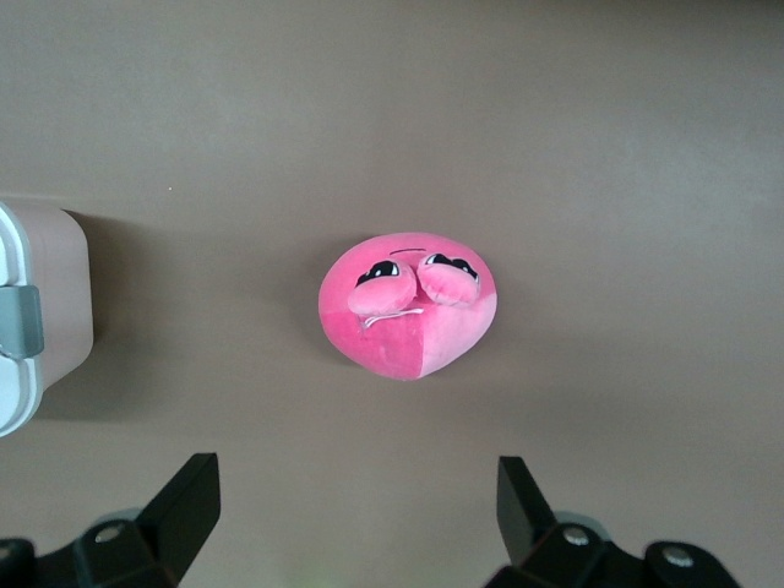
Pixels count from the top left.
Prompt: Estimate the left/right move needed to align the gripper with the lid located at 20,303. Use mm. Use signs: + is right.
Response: -313

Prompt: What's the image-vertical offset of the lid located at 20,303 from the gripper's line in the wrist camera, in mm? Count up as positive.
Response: +25

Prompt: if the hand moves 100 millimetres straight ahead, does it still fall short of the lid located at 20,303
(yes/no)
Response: yes

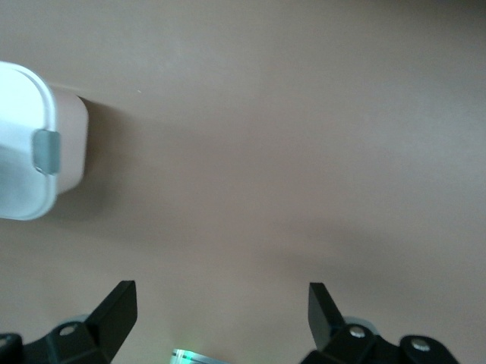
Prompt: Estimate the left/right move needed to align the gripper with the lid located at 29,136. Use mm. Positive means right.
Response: -311

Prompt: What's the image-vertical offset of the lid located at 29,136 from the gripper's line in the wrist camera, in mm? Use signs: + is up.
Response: +97

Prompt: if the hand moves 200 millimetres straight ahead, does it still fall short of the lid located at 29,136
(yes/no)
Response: yes

